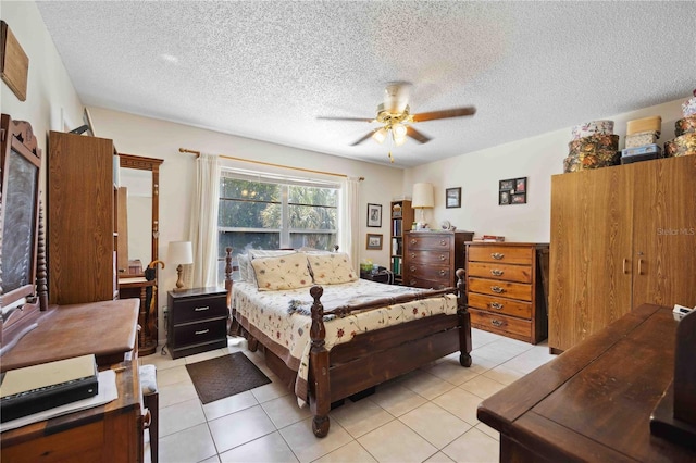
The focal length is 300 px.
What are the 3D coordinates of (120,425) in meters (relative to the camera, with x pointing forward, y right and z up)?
(0.83, -0.63, -0.53)

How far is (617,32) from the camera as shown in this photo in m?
1.84

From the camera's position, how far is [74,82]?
2504 mm

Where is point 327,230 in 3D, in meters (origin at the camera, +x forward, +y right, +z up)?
(4.79, -0.32, 0.01)

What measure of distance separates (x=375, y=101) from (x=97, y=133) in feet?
9.10

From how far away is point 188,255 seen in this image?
3105 millimetres

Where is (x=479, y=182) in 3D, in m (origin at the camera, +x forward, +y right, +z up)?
(4.44, 1.93, 0.73)

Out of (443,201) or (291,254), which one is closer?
(291,254)

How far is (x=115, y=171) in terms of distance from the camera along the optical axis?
2.13 meters

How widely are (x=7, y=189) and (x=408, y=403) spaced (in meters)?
2.53

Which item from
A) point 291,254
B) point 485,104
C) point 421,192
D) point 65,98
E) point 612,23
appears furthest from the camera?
point 421,192

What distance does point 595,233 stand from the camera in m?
2.86

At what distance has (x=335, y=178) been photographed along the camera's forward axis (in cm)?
475

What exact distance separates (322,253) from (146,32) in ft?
8.87

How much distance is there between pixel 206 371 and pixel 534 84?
3762 millimetres

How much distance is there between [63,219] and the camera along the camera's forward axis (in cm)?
178

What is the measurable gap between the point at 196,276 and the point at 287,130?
2029 millimetres

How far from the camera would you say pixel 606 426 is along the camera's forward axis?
0.59 metres

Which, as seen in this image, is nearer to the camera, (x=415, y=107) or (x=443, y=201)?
(x=415, y=107)

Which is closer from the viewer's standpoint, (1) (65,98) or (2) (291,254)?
(1) (65,98)

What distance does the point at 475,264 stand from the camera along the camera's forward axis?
3912 millimetres

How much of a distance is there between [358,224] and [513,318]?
8.30 feet

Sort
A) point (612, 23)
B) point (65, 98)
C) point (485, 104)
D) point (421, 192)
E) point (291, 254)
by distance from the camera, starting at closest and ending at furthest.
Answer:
point (612, 23), point (65, 98), point (485, 104), point (291, 254), point (421, 192)
